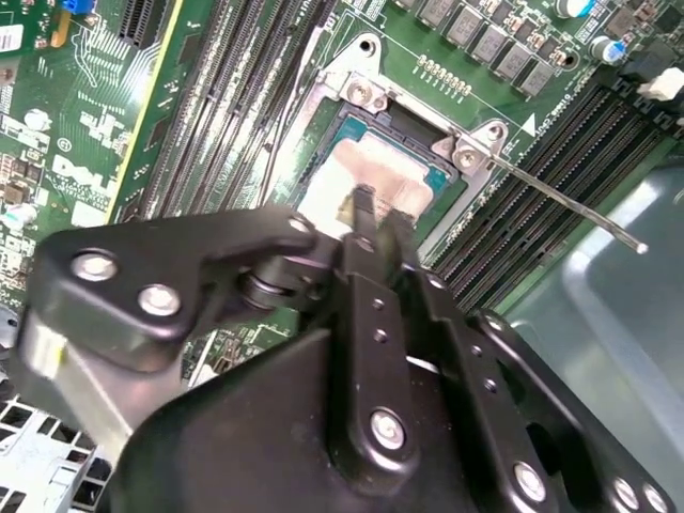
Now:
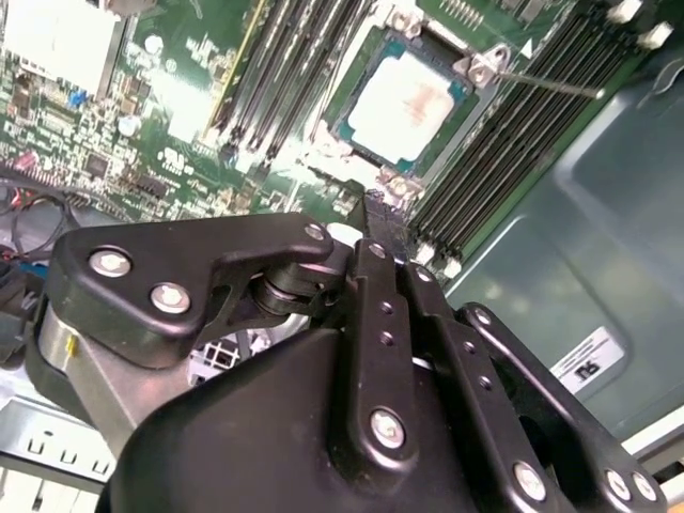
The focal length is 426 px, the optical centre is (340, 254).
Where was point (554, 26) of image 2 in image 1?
[565, 97]
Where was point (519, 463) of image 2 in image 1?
on the gripper
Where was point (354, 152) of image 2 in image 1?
hidden
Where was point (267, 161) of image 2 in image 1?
hidden
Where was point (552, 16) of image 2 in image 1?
[563, 85]
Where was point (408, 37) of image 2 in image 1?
[371, 112]
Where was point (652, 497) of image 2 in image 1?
on the gripper
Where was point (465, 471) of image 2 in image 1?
on the gripper
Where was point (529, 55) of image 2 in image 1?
[533, 132]
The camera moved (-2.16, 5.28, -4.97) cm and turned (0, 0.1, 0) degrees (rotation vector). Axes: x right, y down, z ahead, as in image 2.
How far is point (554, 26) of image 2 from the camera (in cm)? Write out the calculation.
In image 1: (565, 97)
Lens distortion: small
With the camera's turn undone = (565, 97) rotated by (0, -0.1, 0) degrees = (564, 97)
Disparity in y = 97 - 26 = 71 px
Pixels from centre = 97 - 254 = -157 px
Depth = (focal length * move down - pixels from centre * move ahead) / disparity = (426 * 5.28 - (-157) * (-4.97)) / 71 = (2249.28 - 780.29) / 71 = 1468.99 / 71 = 20.7 cm
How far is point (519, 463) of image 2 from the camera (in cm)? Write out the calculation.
In image 1: it moves with the camera, so can't triangulate
Depth by eye ≈ 6.7 cm
